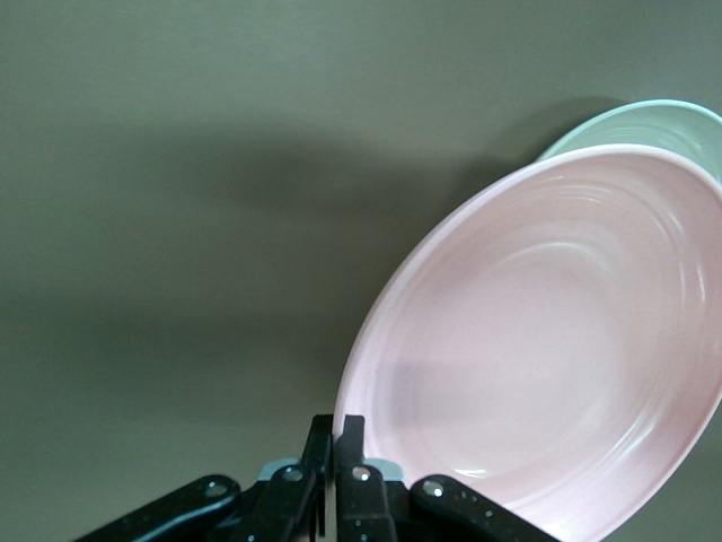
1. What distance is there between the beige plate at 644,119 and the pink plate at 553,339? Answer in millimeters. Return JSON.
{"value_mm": 176}
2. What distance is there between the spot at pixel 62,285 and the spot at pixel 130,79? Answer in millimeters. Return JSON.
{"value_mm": 120}
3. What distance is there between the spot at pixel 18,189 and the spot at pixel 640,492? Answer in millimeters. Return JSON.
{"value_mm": 342}
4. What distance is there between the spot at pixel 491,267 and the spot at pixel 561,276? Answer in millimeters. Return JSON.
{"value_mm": 33}
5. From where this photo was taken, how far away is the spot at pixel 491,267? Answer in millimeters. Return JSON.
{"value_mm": 157}
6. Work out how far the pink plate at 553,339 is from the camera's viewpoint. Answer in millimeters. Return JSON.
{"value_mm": 179}
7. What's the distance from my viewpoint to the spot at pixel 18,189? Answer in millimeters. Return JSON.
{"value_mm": 223}
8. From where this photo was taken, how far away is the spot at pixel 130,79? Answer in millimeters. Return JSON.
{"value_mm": 214}
